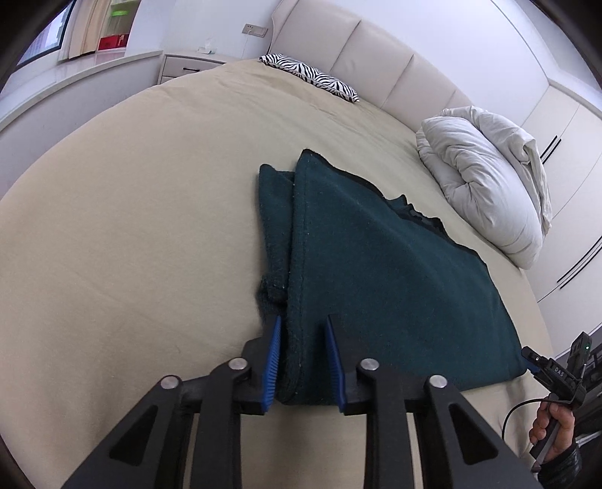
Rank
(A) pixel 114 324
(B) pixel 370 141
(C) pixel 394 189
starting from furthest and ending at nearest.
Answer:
(B) pixel 370 141
(C) pixel 394 189
(A) pixel 114 324

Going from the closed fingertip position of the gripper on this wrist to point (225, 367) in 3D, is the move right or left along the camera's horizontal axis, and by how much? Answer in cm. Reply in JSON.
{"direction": "left", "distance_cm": 2.6}

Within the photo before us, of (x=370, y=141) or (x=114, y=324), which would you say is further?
(x=370, y=141)

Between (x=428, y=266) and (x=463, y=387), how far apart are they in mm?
136

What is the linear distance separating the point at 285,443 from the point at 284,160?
0.887ft

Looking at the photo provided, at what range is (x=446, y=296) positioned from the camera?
20.7 centimetres

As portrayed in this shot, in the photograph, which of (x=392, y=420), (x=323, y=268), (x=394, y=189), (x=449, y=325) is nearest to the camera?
(x=392, y=420)

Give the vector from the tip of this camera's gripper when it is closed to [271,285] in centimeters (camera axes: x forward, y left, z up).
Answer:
(0.9, 1.8, 2.0)

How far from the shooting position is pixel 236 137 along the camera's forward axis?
0.806 feet

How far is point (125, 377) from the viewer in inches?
3.03

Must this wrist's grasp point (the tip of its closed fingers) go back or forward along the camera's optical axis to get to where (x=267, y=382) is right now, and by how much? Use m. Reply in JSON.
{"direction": "back", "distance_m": 0.061}

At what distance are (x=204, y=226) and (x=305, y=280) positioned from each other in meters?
0.080

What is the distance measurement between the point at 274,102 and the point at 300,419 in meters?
0.520

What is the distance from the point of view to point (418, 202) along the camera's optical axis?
402 mm

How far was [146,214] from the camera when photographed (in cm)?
13.4

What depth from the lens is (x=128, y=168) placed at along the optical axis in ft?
0.484

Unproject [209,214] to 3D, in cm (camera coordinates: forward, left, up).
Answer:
(16.0, 6.9, 3.5)

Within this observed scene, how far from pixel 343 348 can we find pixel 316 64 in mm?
1609

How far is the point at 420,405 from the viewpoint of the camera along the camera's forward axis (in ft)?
0.189

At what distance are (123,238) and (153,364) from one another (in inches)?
3.26

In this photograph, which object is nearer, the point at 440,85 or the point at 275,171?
the point at 275,171

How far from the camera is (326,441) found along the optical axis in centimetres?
10.1

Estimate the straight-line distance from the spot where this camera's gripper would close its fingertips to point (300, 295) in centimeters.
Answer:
1.5

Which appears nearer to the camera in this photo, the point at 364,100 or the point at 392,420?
the point at 392,420

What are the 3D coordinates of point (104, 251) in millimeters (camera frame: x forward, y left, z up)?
(105, 123, 6)

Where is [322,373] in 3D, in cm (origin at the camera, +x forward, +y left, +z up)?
(11.2, -1.1, -6.0)

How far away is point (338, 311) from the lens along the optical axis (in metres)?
0.140
